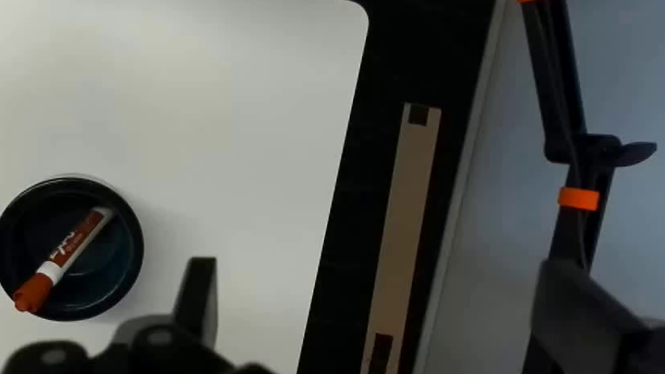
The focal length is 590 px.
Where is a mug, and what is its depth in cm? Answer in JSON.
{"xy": [7, 244], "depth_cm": 41.1}
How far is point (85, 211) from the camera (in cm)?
48.8
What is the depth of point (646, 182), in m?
0.963
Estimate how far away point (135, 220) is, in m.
0.432
